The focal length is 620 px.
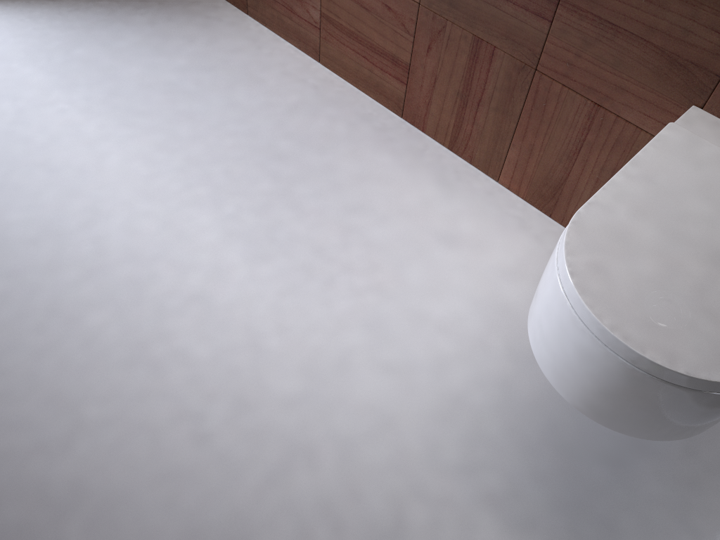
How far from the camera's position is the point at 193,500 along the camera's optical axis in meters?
1.01

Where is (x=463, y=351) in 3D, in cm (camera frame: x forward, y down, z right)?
(122, 16, 20)

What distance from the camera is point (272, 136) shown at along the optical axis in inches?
61.4

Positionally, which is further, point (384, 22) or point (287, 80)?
point (287, 80)

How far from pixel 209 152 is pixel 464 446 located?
2.97 feet

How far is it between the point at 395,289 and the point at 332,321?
0.51ft

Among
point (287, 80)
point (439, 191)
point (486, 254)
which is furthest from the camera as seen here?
point (287, 80)

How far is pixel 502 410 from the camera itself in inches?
45.1

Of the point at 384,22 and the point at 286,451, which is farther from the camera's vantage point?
the point at 384,22

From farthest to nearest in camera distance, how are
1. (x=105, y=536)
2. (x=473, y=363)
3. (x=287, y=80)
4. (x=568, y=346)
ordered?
(x=287, y=80) > (x=473, y=363) > (x=105, y=536) > (x=568, y=346)

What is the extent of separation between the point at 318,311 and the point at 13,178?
78 cm

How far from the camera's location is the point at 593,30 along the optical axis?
113 centimetres

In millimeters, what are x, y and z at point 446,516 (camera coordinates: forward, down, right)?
(1021, 404, 141)

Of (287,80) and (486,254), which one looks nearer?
(486,254)

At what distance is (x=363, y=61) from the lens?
5.32 feet

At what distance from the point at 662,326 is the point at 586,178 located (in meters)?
0.64

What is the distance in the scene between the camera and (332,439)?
3.57 feet

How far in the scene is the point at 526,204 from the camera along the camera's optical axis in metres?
1.48

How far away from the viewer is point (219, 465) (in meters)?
1.05

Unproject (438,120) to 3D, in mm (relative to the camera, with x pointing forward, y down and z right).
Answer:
(1543, -370, 194)

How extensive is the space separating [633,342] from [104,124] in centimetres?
133

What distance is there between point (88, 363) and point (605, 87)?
3.58ft

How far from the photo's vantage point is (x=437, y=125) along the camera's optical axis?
1.55 m
